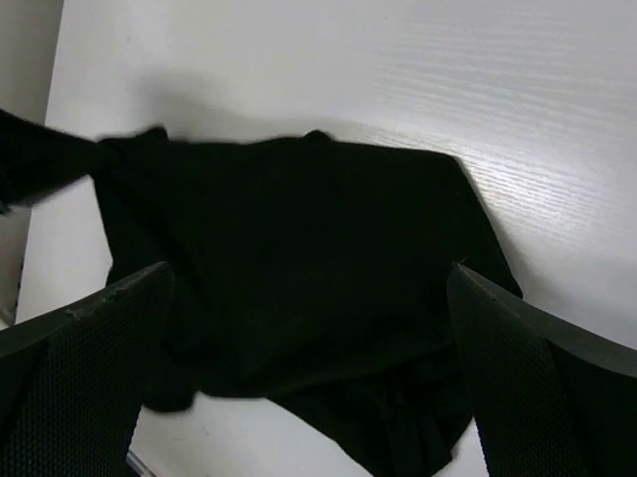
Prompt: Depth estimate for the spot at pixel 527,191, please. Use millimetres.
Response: 271

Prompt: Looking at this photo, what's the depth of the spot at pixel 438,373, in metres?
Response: 0.296

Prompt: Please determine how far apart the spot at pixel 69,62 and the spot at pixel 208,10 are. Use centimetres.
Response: 25.4

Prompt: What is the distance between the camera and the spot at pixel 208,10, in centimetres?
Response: 42.5

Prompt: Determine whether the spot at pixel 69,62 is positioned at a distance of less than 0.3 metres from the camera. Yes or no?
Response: no

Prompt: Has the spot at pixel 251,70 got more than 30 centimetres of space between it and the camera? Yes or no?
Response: yes

